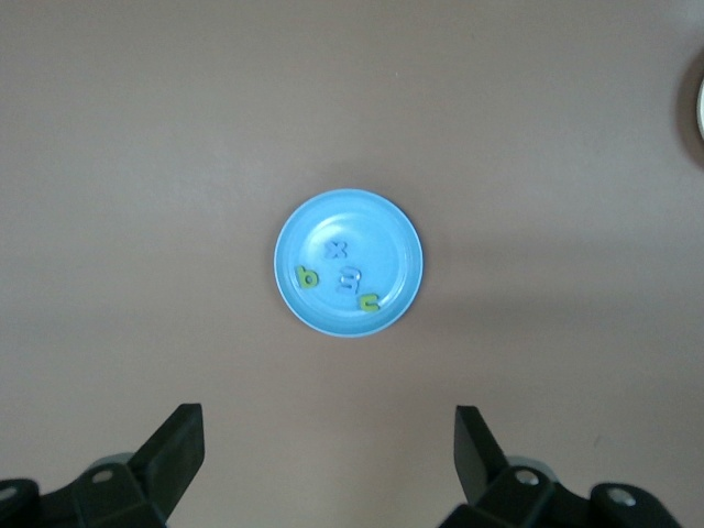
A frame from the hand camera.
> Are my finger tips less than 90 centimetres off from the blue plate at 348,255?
yep
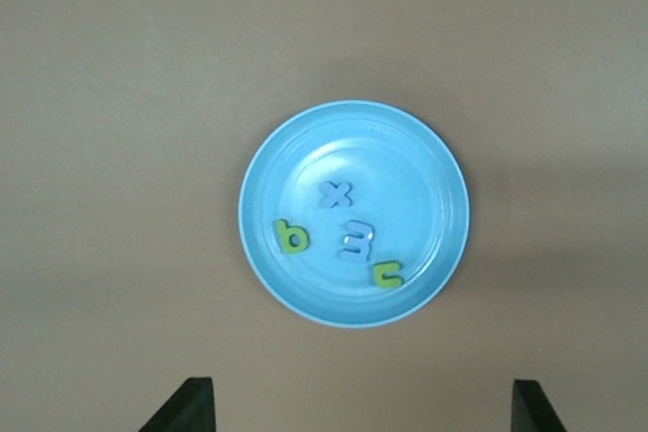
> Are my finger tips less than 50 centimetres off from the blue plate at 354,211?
yep
